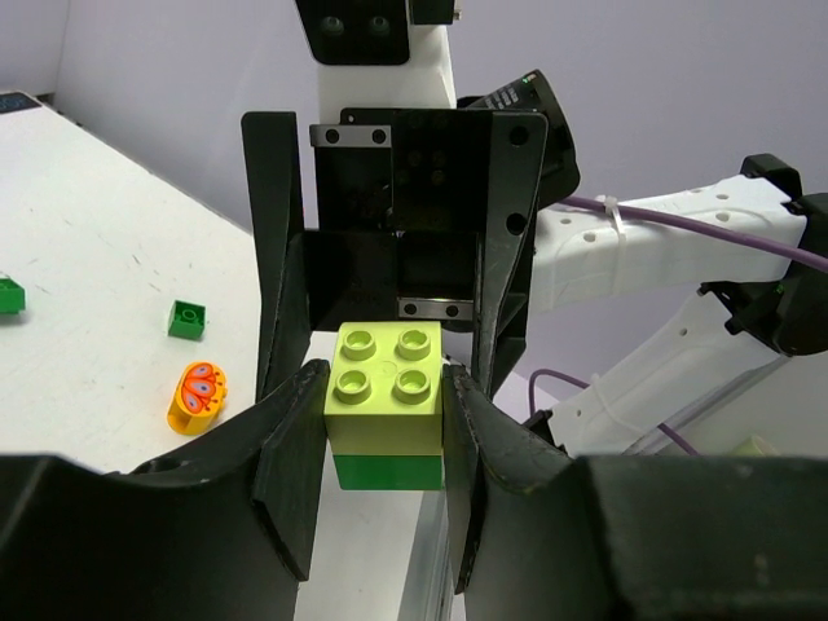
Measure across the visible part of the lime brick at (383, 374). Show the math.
Physical span ≈ 3.9 cm
Edge pixels: (383, 322), (383, 454)
Apparent span = 454 - 322 = 132 px
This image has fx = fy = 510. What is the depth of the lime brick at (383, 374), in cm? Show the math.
Depth = focal length · physical span / apparent span = 510 · 3.9 / 132 = 15.1 cm
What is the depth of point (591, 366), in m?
0.802
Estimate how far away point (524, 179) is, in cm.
19.0
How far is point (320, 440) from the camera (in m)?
0.134
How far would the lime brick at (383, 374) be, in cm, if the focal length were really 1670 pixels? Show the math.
Depth = focal length · physical span / apparent span = 1670 · 3.9 / 132 = 49.3 cm
